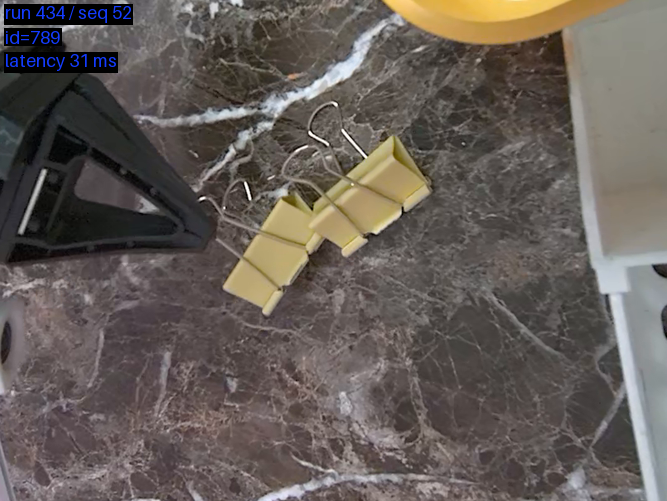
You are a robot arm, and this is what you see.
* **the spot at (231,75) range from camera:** 269 millimetres.
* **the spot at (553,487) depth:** 247 millimetres.
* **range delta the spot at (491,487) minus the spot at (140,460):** -98 millimetres.
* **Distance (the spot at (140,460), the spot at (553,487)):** 238 millimetres.
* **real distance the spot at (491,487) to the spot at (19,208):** 222 millimetres.
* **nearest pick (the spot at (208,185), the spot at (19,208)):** The spot at (19,208).
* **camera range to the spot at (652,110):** 195 millimetres.
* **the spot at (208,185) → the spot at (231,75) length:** 56 millimetres.
